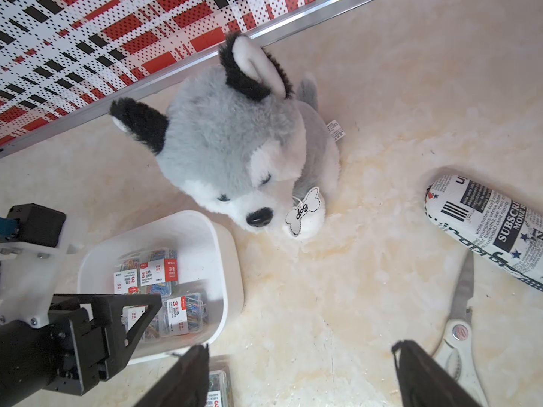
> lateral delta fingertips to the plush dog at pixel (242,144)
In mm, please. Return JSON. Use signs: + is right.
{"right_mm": -39}
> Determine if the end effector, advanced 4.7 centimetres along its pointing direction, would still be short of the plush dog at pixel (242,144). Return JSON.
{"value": true}
